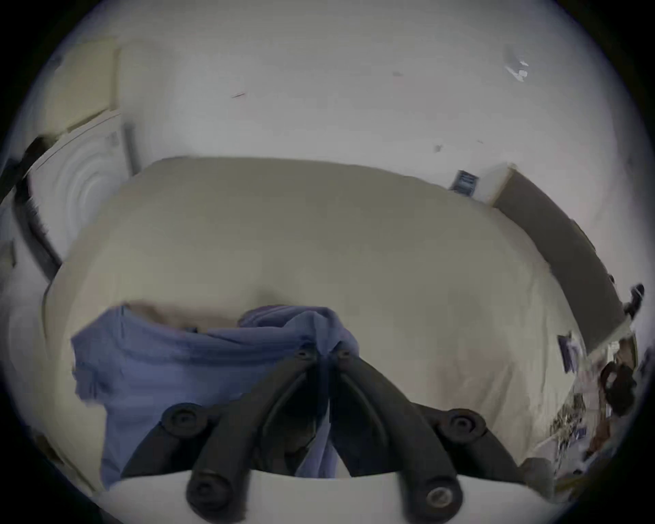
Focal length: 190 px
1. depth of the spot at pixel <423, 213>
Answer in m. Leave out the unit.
0.599
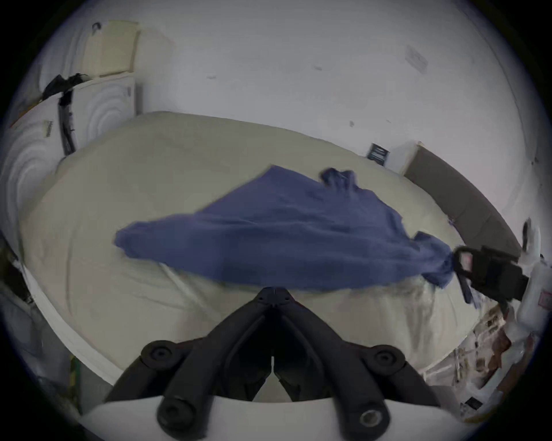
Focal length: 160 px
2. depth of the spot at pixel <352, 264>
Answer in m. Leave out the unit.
0.220
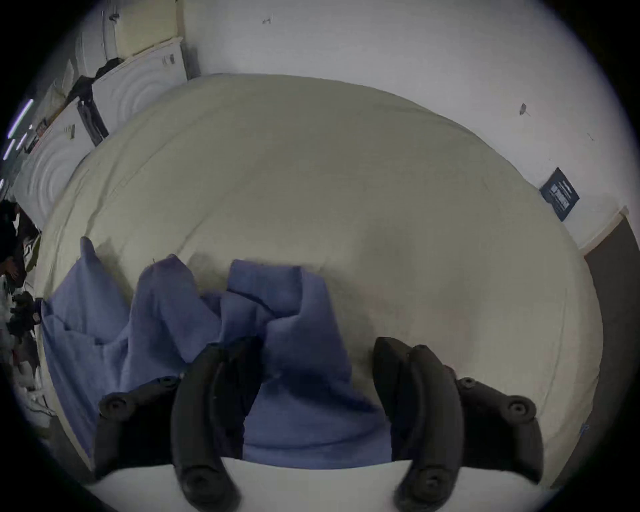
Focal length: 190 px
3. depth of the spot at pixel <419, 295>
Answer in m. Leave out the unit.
0.126
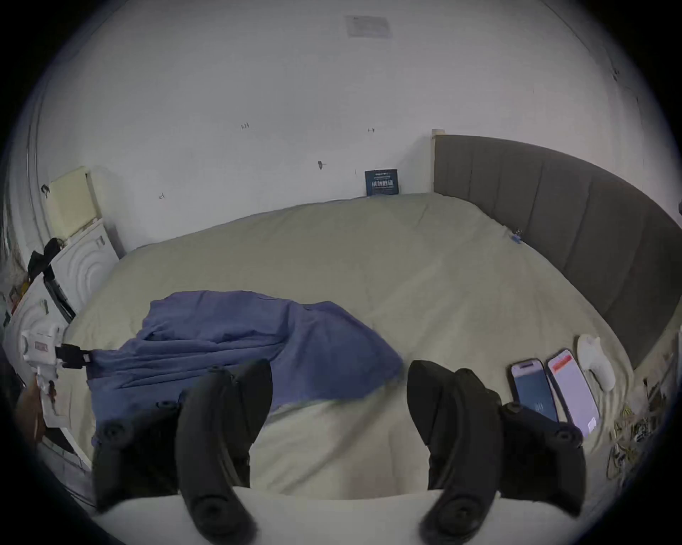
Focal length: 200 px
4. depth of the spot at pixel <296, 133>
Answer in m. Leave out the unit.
0.807
